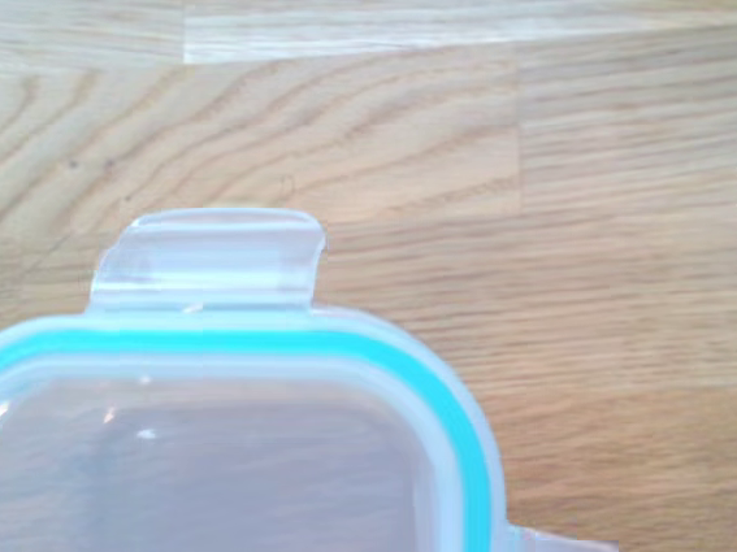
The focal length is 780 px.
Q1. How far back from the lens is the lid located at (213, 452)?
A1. I'd say 0.223 m.

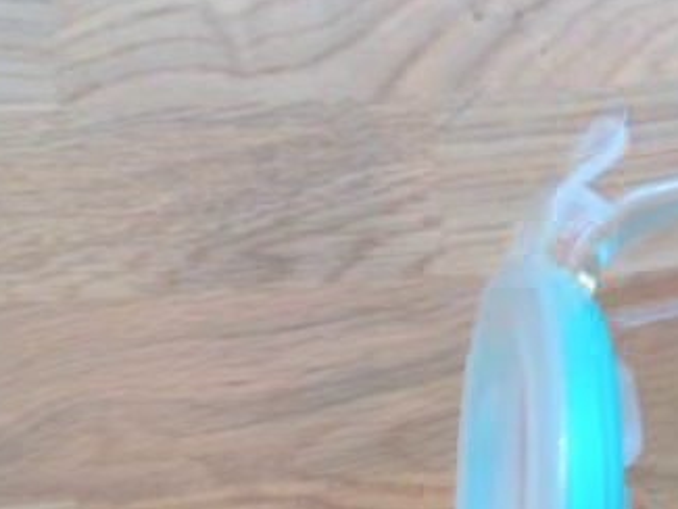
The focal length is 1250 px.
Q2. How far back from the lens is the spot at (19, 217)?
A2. I'd say 0.323 m.

